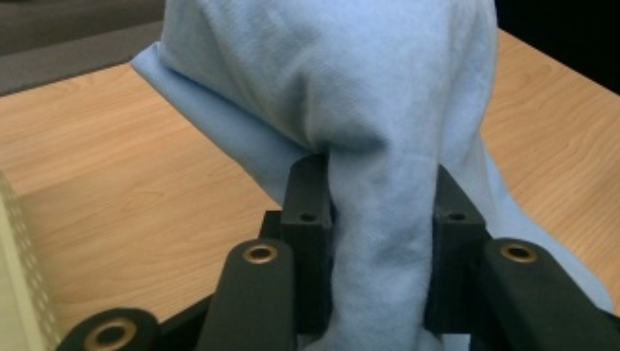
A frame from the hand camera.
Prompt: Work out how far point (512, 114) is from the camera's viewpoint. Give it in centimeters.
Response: 42.4

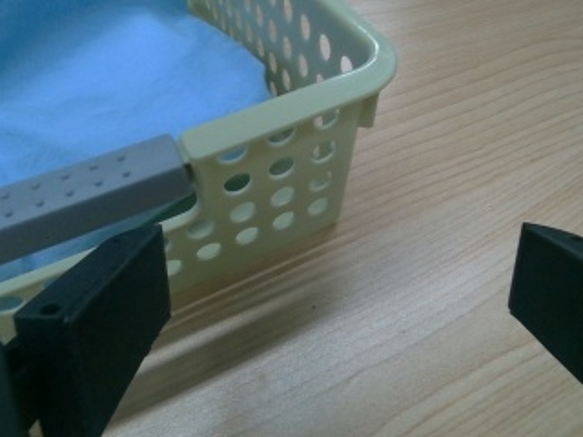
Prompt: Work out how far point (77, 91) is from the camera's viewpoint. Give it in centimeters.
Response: 17.6

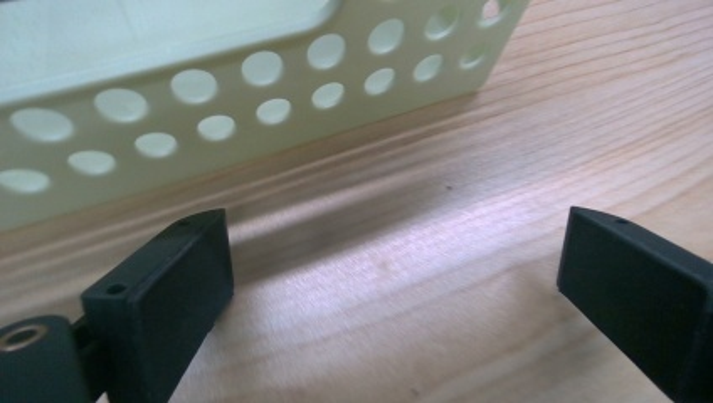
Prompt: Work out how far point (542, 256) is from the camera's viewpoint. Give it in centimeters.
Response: 10.6

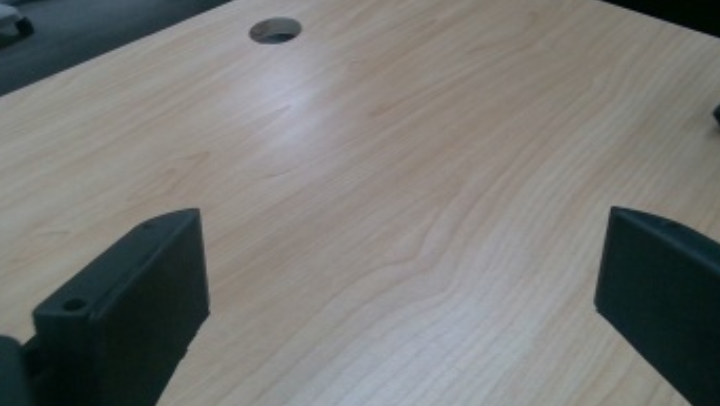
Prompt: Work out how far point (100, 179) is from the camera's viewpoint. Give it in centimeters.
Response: 30.2

